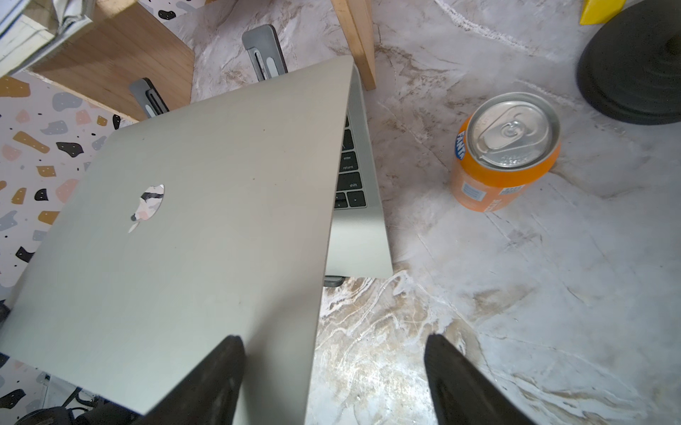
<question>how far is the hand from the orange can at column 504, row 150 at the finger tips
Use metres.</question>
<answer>0.162 metres.</answer>
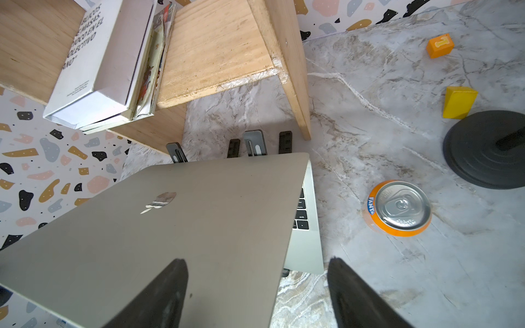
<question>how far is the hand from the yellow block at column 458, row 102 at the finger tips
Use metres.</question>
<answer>0.413 metres.</answer>
